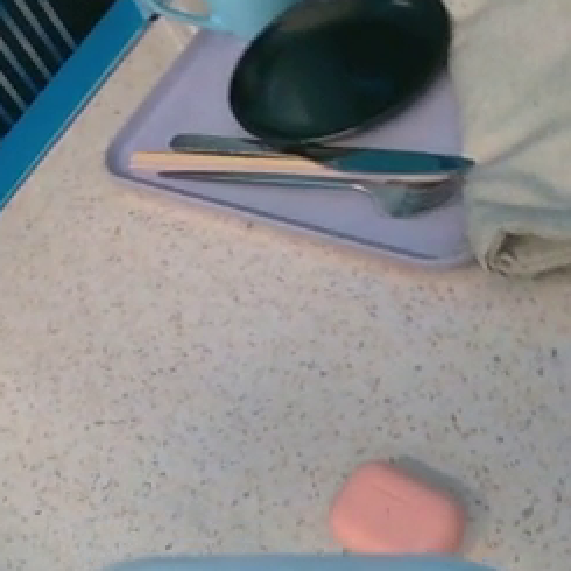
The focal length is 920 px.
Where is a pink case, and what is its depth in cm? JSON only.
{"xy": [385, 509], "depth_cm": 41.5}
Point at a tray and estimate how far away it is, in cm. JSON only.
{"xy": [189, 101], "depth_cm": 67.1}
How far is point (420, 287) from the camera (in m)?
0.498
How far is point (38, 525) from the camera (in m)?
0.527
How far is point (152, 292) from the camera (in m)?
0.589
